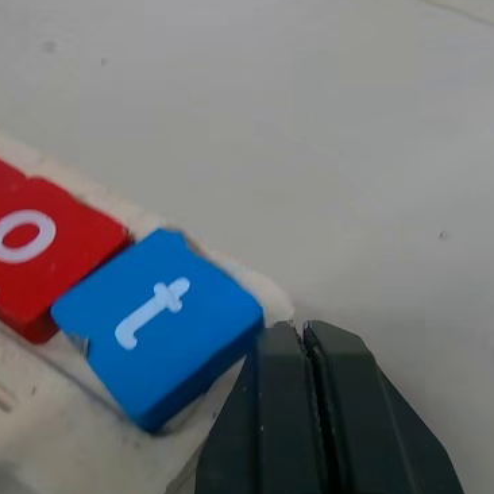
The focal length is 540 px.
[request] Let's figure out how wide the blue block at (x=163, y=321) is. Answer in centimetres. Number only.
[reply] 3.0
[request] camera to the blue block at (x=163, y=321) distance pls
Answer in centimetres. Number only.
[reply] 9.9
